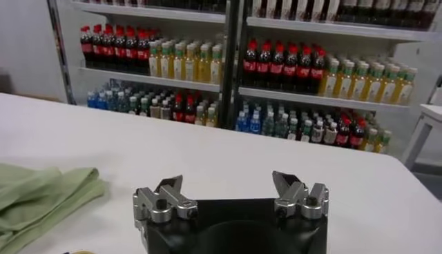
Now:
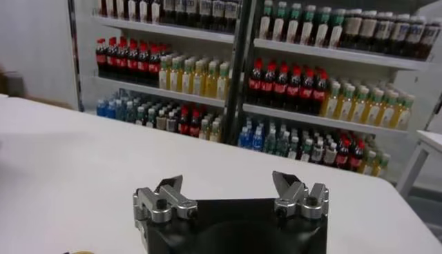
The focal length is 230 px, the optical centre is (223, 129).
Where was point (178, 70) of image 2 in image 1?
[169, 56]
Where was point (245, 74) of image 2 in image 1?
[239, 56]
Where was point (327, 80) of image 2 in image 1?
[324, 57]
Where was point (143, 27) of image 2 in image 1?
[129, 11]
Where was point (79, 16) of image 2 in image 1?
[60, 2]
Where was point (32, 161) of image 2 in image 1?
[8, 159]
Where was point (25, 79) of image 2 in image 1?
[12, 75]
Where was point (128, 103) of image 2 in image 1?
[120, 94]
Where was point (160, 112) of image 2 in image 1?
[153, 100]
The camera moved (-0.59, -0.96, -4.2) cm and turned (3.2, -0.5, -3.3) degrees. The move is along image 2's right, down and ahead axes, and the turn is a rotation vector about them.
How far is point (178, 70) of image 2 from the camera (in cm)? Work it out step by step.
Same point in image 1: (169, 56)
Lens distortion: small
Corrected for the turn = (169, 56) rotated by (-3.2, 0.5, 3.3) degrees = (176, 67)
Shift in y = 67 - 70 = -3 px, too small to triangulate
Depth by eye ≈ 138.0 cm
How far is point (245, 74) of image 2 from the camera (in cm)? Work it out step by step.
Same point in image 1: (239, 56)
Lens distortion: small
Corrected for the turn = (239, 56) rotated by (-3.2, 0.5, 3.3) degrees = (244, 71)
Shift in y = 71 - 74 = -3 px, too small to triangulate
Depth by eye ≈ 124.3 cm
